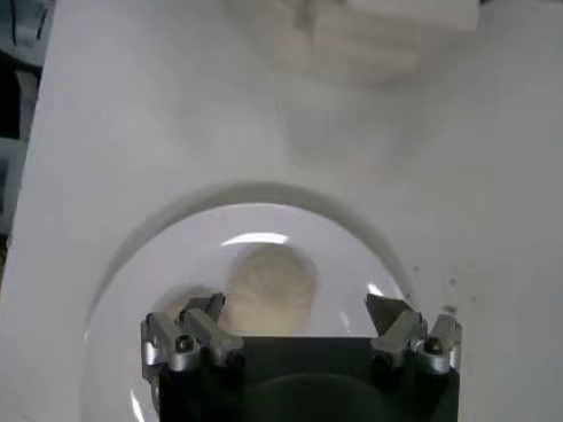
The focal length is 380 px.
Measured from the camera, the closer of pixel (x=450, y=373) and pixel (x=272, y=142) is pixel (x=450, y=373).
The depth of pixel (x=469, y=39) is 42.9 cm.
From the viewpoint of this photo, pixel (x=506, y=327) is 40.3 cm away.
The camera's distance to pixel (x=476, y=345) comes out to 39.8 cm.
